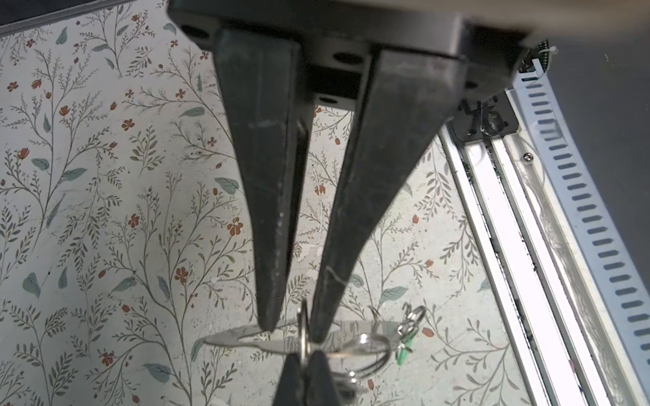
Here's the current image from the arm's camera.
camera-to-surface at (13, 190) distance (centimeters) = 42.8
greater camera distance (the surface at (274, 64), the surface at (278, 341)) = surface at (278, 341)
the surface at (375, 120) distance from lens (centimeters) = 8.0
